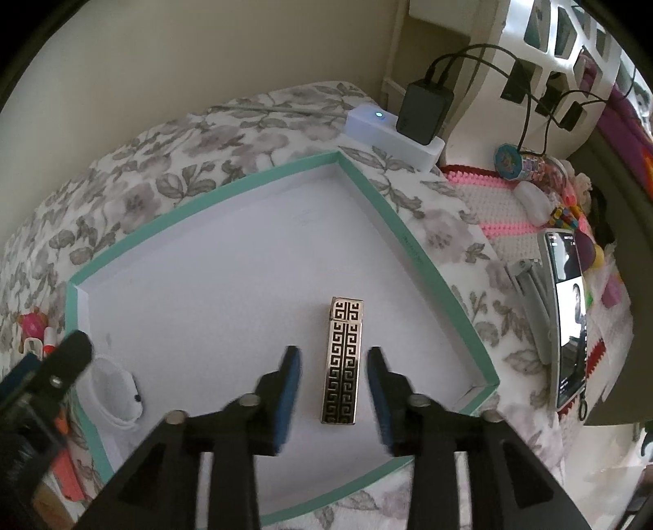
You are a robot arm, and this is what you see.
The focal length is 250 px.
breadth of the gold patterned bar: 0.019 m
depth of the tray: 0.167 m
